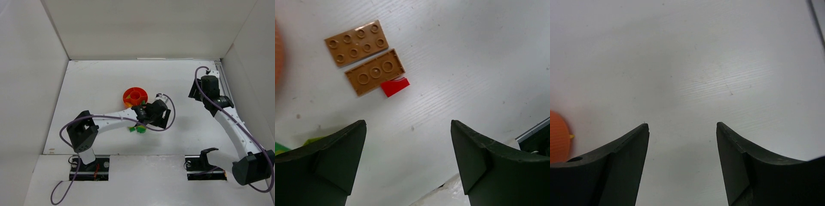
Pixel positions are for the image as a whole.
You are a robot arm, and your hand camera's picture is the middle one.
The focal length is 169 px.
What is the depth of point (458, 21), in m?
0.215
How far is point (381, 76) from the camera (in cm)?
20.3
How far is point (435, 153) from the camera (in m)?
0.256
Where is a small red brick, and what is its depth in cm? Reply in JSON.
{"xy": [395, 87], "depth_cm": 20.4}
